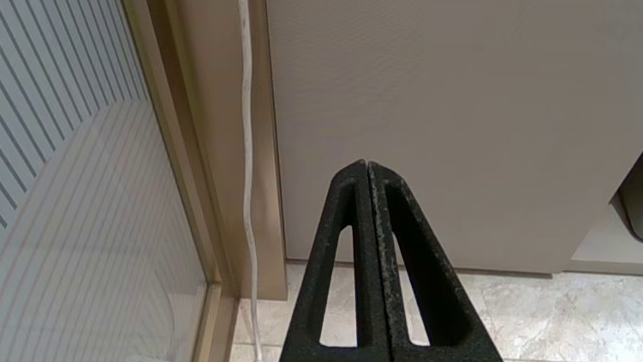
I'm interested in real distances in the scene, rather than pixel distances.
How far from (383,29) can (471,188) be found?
0.253 m

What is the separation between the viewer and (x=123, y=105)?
0.390 m

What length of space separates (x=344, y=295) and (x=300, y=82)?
14.66 inches

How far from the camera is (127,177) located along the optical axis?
407mm

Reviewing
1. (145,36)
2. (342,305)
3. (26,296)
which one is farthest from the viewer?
(342,305)

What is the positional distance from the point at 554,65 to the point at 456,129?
11.6 cm

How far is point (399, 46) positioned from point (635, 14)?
0.199 meters

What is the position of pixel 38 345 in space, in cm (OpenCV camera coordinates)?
(-15.3, 8.9, 29.6)

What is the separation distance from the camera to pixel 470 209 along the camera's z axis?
0.698 metres

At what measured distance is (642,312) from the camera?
78.7cm

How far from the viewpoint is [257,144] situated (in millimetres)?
549

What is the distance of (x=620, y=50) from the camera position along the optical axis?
1.645 feet

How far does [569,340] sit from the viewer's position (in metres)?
0.757

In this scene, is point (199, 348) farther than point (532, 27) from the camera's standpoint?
Yes

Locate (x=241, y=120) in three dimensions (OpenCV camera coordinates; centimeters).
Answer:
(-7.6, -5.6, 52.3)

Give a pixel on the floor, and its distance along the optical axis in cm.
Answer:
[627,331], 76.7 cm

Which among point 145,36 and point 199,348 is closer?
point 145,36

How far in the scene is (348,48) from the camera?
20.21 inches
